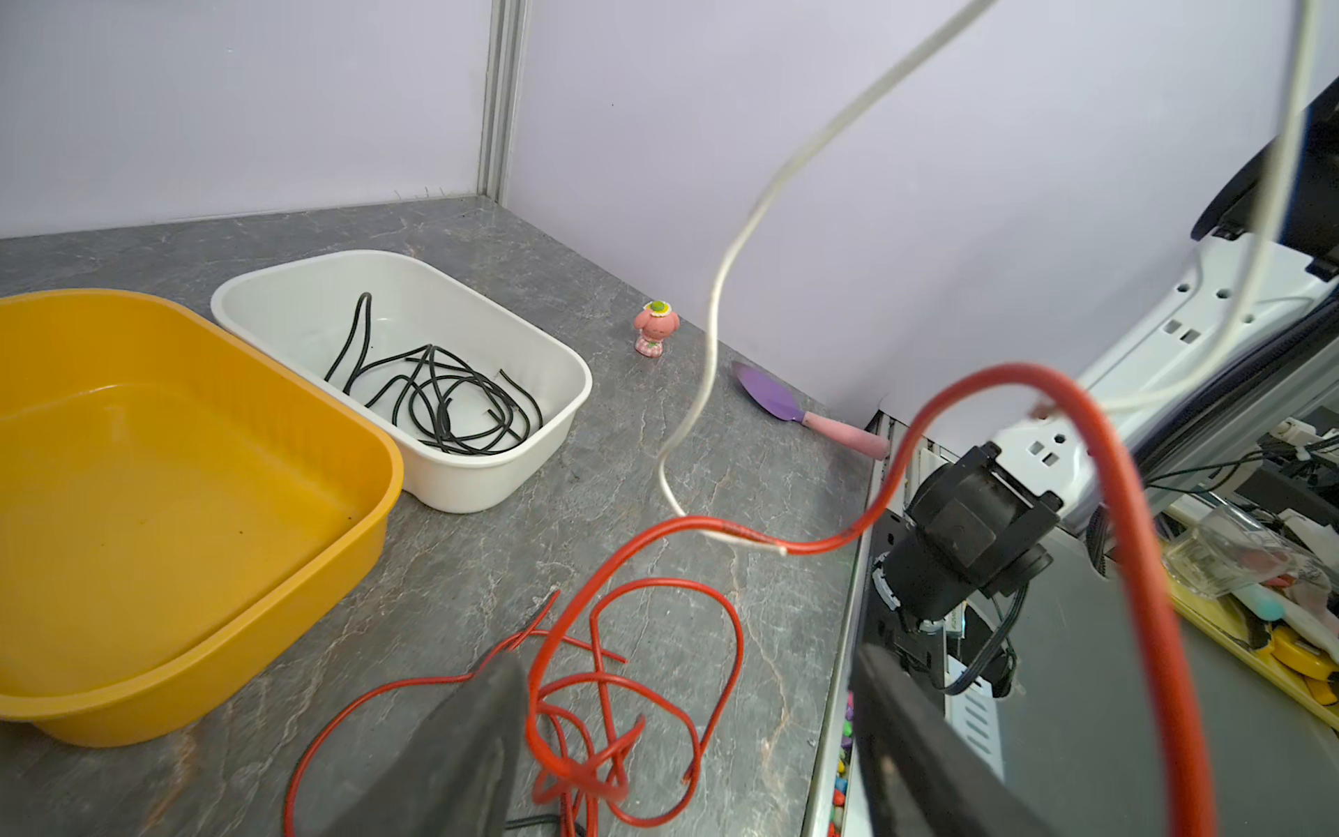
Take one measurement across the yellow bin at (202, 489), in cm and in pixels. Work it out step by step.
True size: about 21.7 cm
Edge pixels: (201, 318), (201, 715)
Size in pixels = 715 - 318 = 397 px
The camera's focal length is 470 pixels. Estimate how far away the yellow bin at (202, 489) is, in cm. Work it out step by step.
Depth = focal length * true size / size in pixels = 470 * 21.7 / 397 = 25.7 cm
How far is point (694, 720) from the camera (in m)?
0.289
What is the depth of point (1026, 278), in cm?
55.8
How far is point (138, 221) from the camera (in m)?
0.455
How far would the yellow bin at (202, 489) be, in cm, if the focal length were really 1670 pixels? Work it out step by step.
Depth = focal length * true size / size in pixels = 1670 * 21.7 / 397 = 91.3 cm
